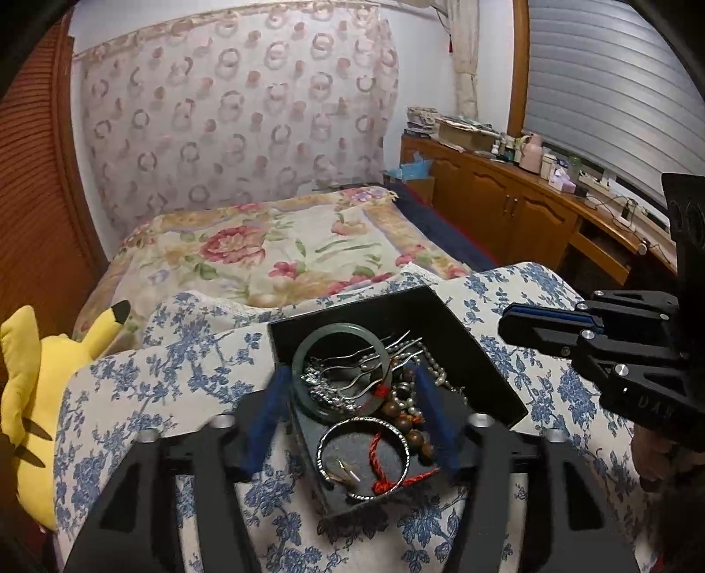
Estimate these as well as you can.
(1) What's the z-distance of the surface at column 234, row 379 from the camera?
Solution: 8 in.
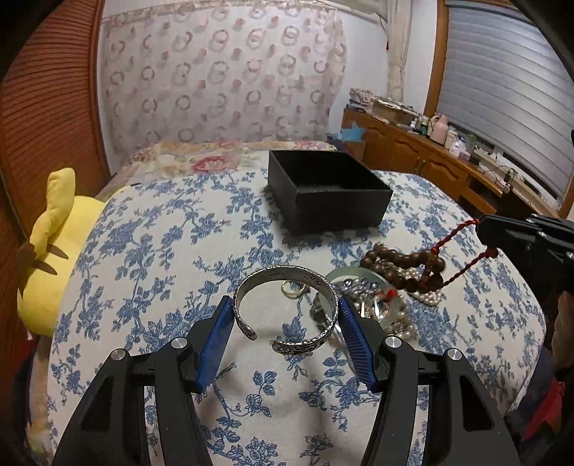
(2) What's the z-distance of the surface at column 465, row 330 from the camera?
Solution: 7 in.
